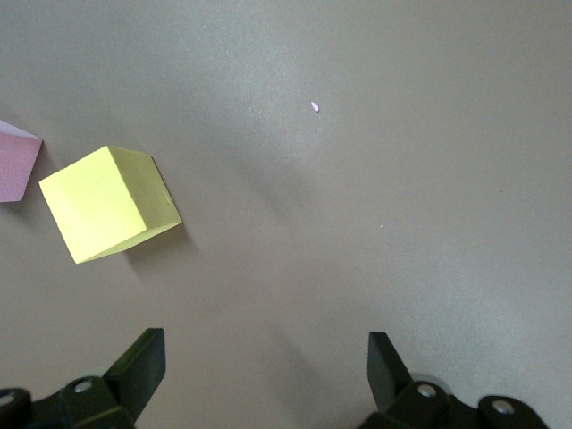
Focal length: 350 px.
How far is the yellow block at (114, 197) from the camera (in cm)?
24.8
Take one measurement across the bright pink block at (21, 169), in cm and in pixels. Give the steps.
Actual span ≈ 6.1 cm
Edges: (21, 130), (21, 199)
Apparent span = 199 - 130 = 69 px
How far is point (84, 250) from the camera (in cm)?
23.9
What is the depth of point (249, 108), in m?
0.276
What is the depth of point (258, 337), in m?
0.292
